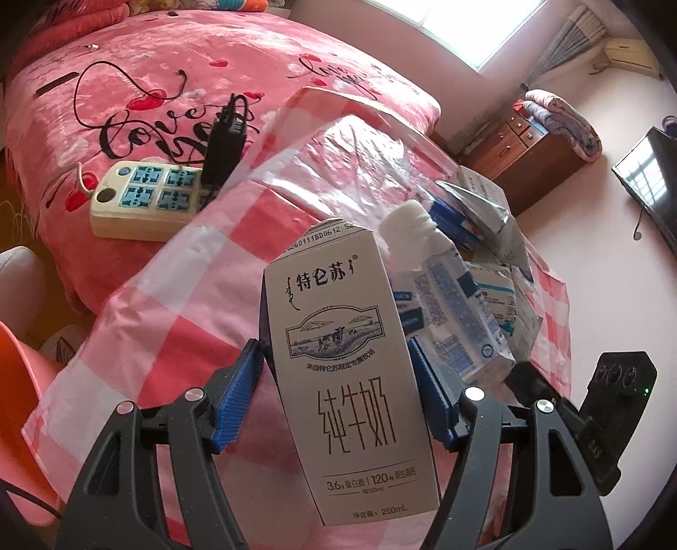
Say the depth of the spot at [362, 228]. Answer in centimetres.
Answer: approx. 11 centimetres
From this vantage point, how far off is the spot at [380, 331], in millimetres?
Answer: approx. 93 millimetres
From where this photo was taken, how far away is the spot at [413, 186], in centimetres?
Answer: approx. 27 centimetres
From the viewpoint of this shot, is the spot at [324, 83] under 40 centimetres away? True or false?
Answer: false
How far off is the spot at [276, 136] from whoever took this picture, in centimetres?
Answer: approx. 25 centimetres
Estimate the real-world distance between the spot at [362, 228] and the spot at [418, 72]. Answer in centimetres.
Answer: approx. 260 centimetres
